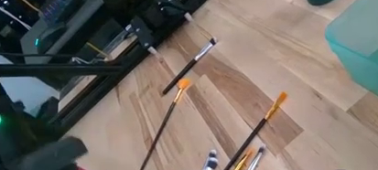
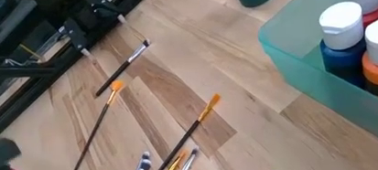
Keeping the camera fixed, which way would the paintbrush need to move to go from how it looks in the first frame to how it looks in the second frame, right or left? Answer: Left.
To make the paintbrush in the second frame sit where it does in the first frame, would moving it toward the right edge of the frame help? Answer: Yes.
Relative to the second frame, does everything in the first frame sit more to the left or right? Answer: Right.
